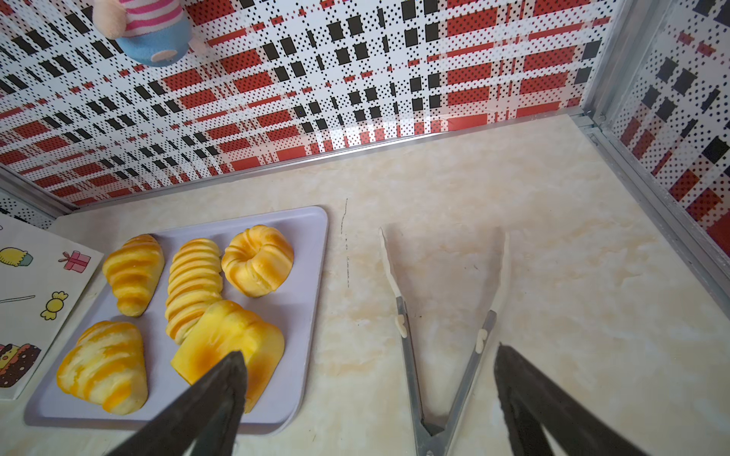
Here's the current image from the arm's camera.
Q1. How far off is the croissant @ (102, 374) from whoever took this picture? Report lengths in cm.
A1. 29.5 centimetres

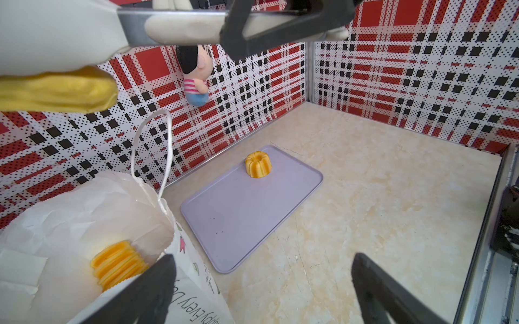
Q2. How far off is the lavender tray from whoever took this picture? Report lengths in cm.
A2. 51.3 centimetres

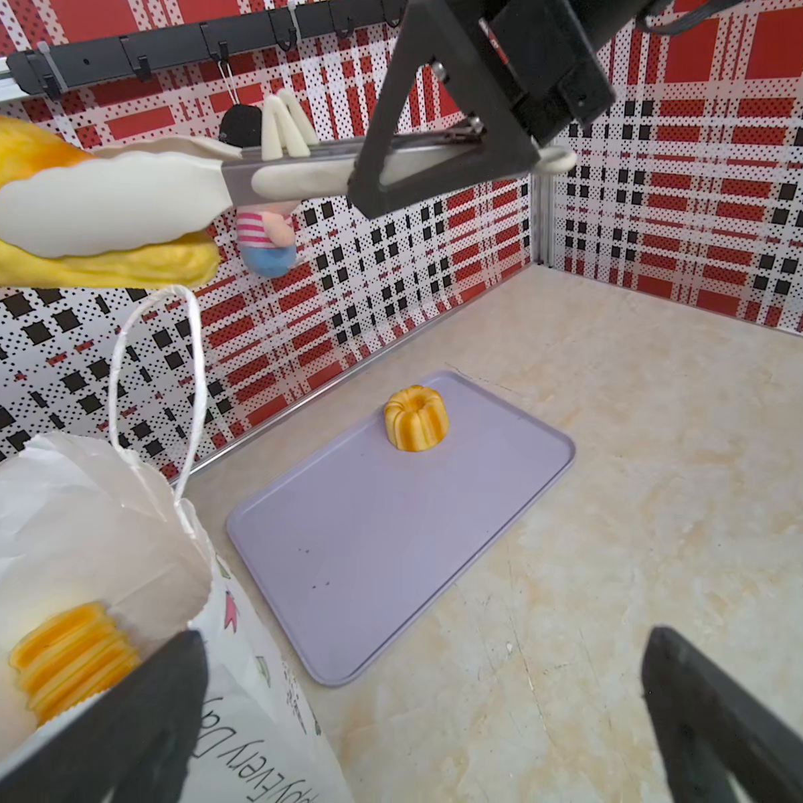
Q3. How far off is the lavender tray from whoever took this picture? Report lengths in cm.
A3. 51.8 centimetres

